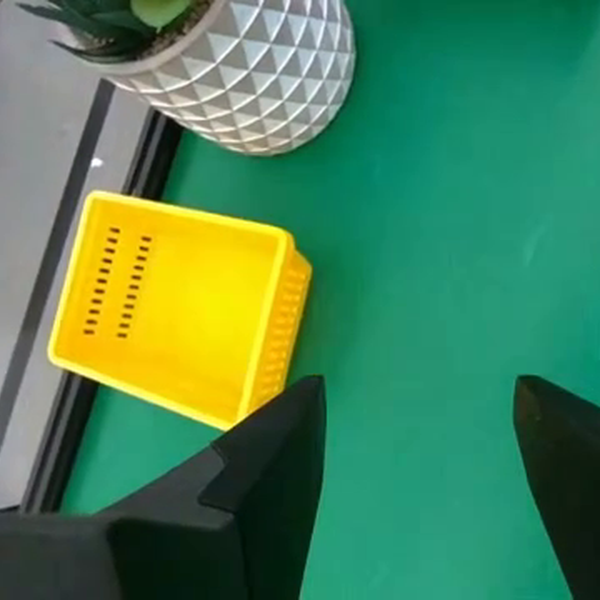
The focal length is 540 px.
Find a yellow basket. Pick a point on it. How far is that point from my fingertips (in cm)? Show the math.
Where the fingertips would meet: at (421, 399), depth ~ 11.0 cm
Yellow basket: at (184, 297), depth ~ 37.7 cm
Ahead = object depth - fingertip depth = 37.7 - 11.0 = 26.7 cm
Right of the fingertips ~ -14.1 cm
Down from the fingertips ~ -2.4 cm
Distance = sqrt(ahead**2 + right**2 + down**2) = sqrt(26.7**2 + (-14.1)**2 + (-2.4)**2) = 30.3 cm
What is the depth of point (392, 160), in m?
0.342
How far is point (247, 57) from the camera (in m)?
0.270
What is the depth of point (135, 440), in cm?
39.8
